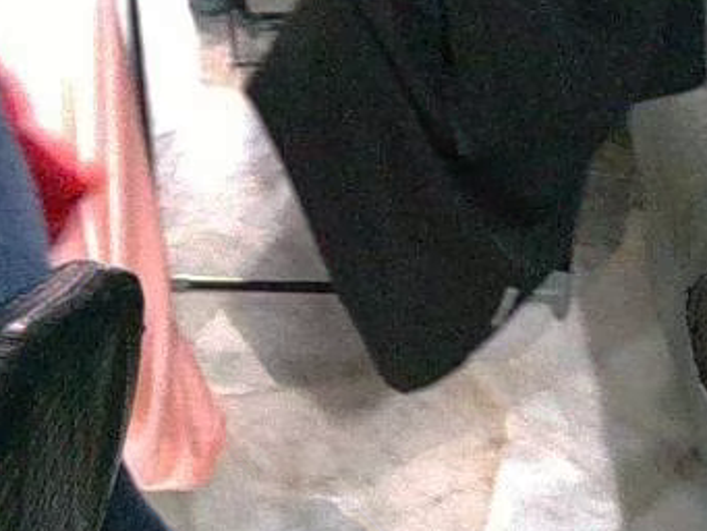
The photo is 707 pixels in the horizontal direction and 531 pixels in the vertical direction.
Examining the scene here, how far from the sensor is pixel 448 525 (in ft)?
2.837

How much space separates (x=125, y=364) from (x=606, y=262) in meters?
1.093

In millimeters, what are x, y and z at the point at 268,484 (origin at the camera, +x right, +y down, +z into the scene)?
(-93, 236, 911)

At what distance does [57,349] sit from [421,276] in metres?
0.423

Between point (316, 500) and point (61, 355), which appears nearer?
point (61, 355)

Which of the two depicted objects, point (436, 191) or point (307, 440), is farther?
point (307, 440)

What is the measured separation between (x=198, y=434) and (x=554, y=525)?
0.389 m

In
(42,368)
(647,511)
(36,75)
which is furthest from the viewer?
(647,511)

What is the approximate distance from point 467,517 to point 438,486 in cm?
4.6

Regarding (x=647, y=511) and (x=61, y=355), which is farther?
(x=647, y=511)

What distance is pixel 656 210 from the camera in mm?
809

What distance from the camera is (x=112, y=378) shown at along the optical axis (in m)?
0.092

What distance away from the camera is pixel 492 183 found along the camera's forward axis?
47.4 cm

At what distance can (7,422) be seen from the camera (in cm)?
6.7

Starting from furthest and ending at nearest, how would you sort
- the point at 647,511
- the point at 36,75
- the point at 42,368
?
the point at 647,511 > the point at 36,75 > the point at 42,368

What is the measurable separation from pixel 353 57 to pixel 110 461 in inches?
13.21

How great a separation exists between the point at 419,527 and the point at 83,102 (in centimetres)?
60.7

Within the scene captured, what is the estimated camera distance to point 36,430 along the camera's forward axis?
0.070 metres

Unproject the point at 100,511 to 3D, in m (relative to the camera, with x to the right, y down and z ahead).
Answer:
(-0.027, 0.026, 0.091)

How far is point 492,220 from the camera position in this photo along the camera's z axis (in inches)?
19.33

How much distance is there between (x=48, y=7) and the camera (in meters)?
0.394

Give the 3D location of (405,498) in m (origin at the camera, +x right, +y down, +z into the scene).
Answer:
(0.054, 0.246, 0.890)

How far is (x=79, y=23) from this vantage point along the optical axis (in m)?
0.400
